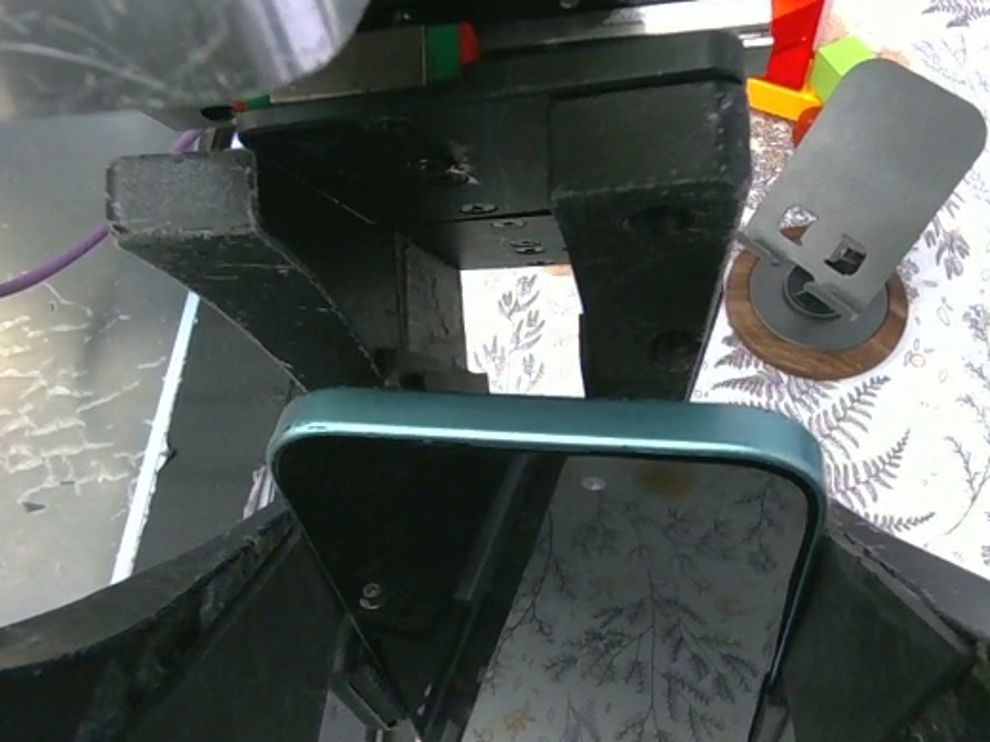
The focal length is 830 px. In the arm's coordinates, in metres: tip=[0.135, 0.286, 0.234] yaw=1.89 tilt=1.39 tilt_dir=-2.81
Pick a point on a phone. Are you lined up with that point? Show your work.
Phone: pixel (560, 539)
Spot straight below the gripper: (583, 694)
Error right in the image ~ 0.002 m
Error up in the image ~ -0.022 m (measured in the arm's xy plane; from this camera angle, the point appears above the landing spot)
Image right, in the arm's axes = (cos(yaw), sin(yaw)) = (cos(1.89), sin(1.89)) = (-0.314, 0.949)
Image up, in the arm's axes = (-sin(yaw), cos(yaw)) = (-0.949, -0.314)
Move = error right * image right + error up * image up = 0.002 * (-0.314, 0.949) + (-0.022) * (-0.949, -0.314) = (0.020, 0.009) m
Goal = tip + move = (0.135, 0.286) + (0.020, 0.009) = (0.155, 0.295) m
Length of the move = sqrt(0.020**2 + 0.009**2) = 0.022 m
Lined up (within 0.02 m)? 0.022 >= 0.02, so no
